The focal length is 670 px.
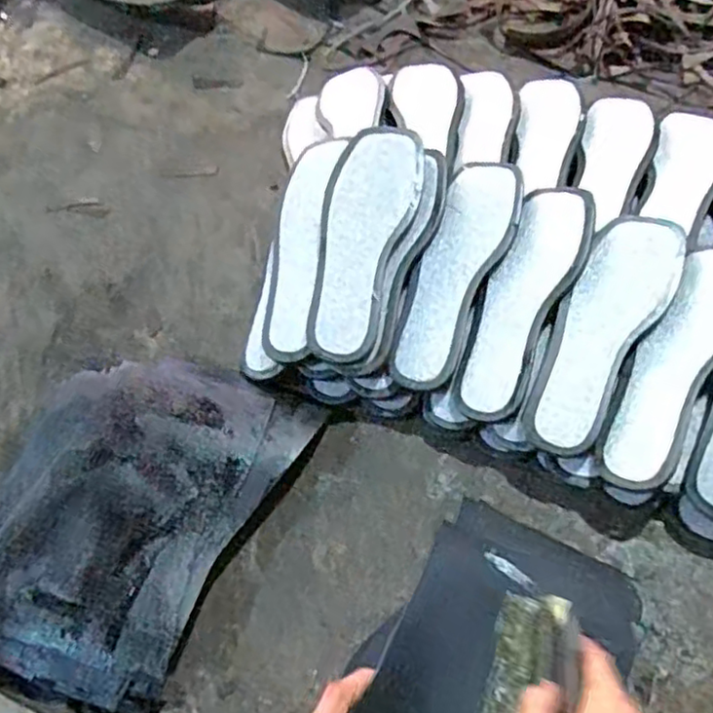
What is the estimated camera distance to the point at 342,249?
2.030ft

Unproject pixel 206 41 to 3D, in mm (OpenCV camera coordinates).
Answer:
(-215, -450, 950)

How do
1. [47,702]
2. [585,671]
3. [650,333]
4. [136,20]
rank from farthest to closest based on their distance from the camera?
1. [136,20]
2. [650,333]
3. [47,702]
4. [585,671]

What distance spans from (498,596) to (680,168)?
1.552ft

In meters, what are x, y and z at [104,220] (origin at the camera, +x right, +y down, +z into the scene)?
(-0.298, -0.161, 0.789)

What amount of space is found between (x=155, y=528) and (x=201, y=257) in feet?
1.071

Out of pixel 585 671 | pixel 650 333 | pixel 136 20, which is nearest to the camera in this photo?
pixel 585 671

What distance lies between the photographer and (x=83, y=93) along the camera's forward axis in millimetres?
904

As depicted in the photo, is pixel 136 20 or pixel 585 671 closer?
pixel 585 671

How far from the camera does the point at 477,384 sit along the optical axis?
1.959ft

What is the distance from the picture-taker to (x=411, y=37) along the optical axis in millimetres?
931

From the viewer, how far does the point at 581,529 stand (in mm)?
587

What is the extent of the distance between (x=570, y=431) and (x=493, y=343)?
0.342ft

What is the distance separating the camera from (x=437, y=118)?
735mm

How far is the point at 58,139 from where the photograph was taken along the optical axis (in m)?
0.861

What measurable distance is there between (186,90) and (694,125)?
634mm

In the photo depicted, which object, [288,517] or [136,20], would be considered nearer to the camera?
[288,517]

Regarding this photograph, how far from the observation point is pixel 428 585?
552 millimetres

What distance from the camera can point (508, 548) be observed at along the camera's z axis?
57.0 cm

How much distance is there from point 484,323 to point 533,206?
0.129m

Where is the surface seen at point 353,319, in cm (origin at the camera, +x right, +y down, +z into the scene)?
(-0.3, -3.3, 60.5)

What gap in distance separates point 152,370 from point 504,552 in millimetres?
362

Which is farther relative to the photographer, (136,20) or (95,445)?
(136,20)
